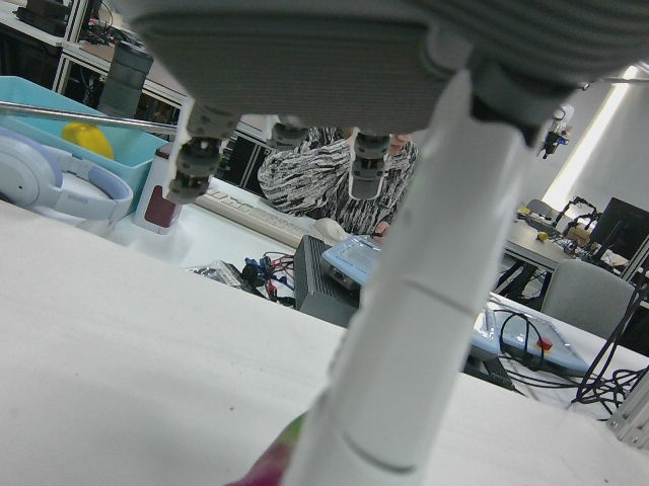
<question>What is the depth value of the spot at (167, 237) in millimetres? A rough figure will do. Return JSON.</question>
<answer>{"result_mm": 775}</answer>
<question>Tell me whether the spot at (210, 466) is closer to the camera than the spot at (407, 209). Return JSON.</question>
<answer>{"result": false}</answer>
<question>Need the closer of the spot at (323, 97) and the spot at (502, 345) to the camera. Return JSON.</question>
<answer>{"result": "spot at (323, 97)"}</answer>
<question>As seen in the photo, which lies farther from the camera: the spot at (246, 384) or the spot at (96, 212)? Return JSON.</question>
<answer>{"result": "spot at (96, 212)"}</answer>
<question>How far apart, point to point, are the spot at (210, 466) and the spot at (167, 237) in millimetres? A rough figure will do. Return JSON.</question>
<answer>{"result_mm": 527}</answer>
